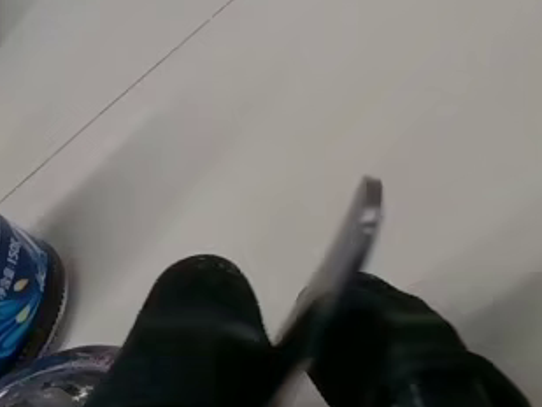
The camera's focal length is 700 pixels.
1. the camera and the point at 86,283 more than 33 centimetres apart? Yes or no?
No
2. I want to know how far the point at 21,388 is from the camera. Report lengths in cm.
The point at 21,388 lies at roughly 16.1 centimetres from the camera.
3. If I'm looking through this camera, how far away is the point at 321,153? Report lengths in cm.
The estimated depth of the point at 321,153 from the camera is 18.1 centimetres.
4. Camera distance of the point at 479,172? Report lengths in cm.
The point at 479,172 has a depth from the camera of 14.7 centimetres.
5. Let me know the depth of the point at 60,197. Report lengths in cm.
Seen from the camera, the point at 60,197 lies at a depth of 25.7 centimetres.
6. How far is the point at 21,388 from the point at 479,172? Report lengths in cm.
Going straight from the point at 21,388 to the point at 479,172 covers 11.6 centimetres.
